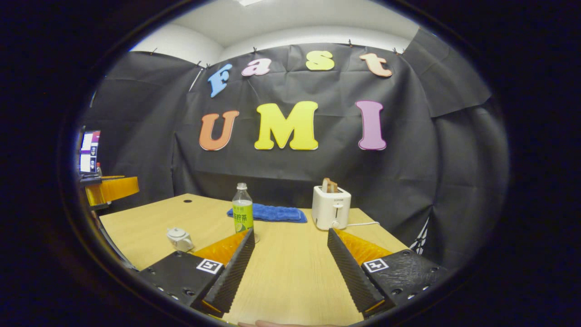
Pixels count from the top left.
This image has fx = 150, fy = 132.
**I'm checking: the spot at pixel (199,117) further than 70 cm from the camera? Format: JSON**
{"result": true}

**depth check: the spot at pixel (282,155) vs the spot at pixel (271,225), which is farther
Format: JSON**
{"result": "spot at pixel (282,155)"}

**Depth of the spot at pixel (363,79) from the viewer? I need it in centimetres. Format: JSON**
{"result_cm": 64.4}

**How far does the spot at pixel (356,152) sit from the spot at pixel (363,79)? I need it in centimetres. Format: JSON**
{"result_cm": 52.7}

